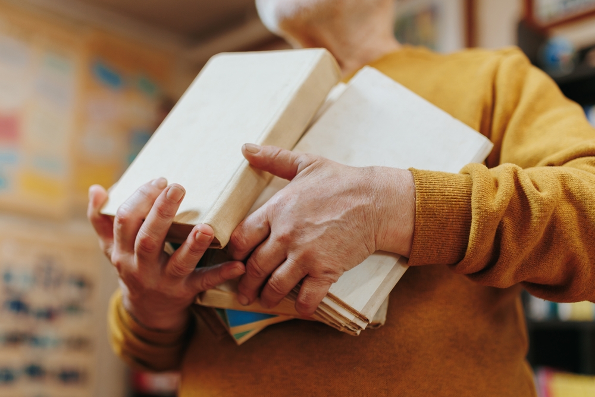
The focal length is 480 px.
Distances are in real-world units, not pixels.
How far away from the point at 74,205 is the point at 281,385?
7.23 feet

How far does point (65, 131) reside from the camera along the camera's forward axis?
2.50m

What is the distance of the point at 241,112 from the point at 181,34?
269cm

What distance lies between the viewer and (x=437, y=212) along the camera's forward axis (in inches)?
21.2

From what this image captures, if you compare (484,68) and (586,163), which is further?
(484,68)

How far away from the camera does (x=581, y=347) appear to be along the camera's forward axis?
5.14 ft

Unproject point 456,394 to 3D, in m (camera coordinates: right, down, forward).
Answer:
(0.21, 0.26, 0.65)

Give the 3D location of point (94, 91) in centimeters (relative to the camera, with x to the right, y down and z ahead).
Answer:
(-112, -59, 266)

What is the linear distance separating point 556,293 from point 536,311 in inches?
43.1

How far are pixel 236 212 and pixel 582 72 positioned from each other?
144cm

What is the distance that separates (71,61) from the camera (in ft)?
8.53

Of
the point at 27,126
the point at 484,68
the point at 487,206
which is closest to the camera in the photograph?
the point at 487,206

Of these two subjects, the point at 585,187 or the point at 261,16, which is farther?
the point at 261,16

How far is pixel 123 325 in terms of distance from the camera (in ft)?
2.73

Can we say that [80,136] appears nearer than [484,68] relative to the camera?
No

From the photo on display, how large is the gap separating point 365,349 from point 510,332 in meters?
0.24

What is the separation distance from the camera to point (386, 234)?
0.54m

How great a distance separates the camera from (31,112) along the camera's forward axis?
2.39 meters

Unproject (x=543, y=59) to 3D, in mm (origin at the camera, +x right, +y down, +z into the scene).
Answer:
(879, -495, 1725)

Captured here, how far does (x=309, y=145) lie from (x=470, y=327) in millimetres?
342

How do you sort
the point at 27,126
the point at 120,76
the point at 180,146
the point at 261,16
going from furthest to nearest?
the point at 120,76, the point at 27,126, the point at 261,16, the point at 180,146

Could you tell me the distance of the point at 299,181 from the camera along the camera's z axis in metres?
0.54

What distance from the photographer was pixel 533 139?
2.30 ft
